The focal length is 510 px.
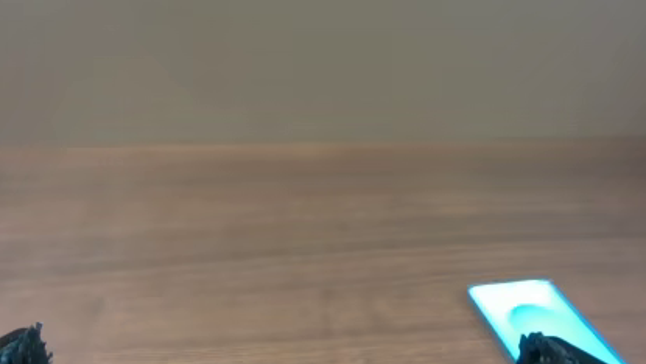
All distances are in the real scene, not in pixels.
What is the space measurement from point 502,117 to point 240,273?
17.24 inches

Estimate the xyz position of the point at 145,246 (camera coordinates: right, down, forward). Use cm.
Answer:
(-15.3, 5.6, 42.7)

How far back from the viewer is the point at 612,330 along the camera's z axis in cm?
37.5

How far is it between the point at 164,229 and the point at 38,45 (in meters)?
0.273

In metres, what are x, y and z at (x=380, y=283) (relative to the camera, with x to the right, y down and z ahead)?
(0.045, 0.081, 0.404)

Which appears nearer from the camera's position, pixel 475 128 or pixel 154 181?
pixel 154 181

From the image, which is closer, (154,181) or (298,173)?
(154,181)

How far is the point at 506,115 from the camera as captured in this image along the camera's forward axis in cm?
67.9

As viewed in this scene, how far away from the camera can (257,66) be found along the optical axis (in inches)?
23.26

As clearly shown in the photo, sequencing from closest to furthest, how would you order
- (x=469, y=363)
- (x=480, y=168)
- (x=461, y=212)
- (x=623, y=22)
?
1. (x=469, y=363)
2. (x=461, y=212)
3. (x=480, y=168)
4. (x=623, y=22)

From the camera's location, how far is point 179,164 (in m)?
0.567

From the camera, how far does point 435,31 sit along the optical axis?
0.608 m

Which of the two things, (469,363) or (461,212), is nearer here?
(469,363)

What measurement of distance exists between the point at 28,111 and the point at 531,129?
2.095 ft

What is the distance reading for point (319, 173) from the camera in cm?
56.4

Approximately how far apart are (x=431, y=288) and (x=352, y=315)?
0.238 feet

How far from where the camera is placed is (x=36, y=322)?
1.117ft

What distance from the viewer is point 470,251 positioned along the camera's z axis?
452 mm

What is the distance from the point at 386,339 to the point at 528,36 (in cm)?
45.1

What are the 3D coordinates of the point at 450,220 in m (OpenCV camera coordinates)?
(0.123, 0.037, 0.498)

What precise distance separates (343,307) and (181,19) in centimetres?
36.7

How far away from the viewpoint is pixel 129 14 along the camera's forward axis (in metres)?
0.539

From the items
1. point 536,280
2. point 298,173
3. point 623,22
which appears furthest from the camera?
point 623,22
